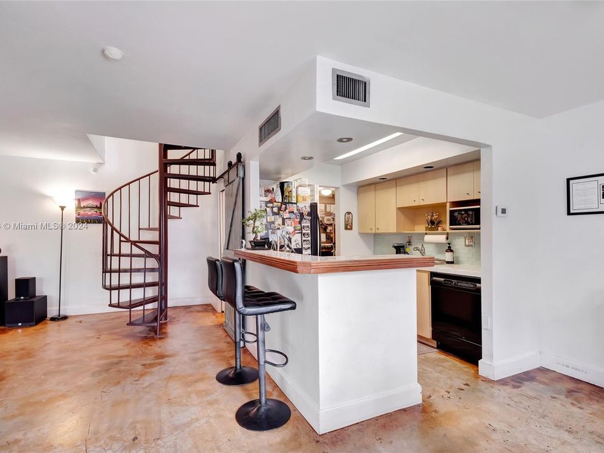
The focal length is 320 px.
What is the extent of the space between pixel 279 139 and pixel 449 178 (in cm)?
222

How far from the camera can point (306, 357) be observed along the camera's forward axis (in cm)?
225

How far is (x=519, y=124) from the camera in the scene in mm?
3148

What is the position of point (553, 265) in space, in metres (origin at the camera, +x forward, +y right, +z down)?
(3.13, 2.40, 0.37)

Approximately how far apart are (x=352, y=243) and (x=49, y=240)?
4.85 meters

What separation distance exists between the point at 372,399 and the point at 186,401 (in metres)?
1.39

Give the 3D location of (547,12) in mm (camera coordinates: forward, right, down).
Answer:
(1745, 1299, -1135)

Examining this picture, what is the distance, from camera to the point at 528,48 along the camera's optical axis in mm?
2068

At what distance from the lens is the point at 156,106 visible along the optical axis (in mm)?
2817

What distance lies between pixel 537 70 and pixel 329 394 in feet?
8.83

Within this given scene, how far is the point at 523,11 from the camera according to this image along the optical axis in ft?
5.66

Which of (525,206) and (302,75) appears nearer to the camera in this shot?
(302,75)

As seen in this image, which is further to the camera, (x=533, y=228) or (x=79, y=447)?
(x=533, y=228)

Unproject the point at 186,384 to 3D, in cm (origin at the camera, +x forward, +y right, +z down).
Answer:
(272, -100, 136)

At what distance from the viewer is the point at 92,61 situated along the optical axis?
6.90 feet

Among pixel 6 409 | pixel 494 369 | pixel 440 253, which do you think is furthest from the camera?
pixel 440 253

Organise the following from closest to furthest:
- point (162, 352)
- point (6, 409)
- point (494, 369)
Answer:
point (6, 409) → point (494, 369) → point (162, 352)

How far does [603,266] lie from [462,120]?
1731 mm

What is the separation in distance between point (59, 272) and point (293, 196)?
3967mm

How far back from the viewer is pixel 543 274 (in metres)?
3.19

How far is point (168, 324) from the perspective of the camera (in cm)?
454

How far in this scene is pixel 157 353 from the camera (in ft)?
11.3
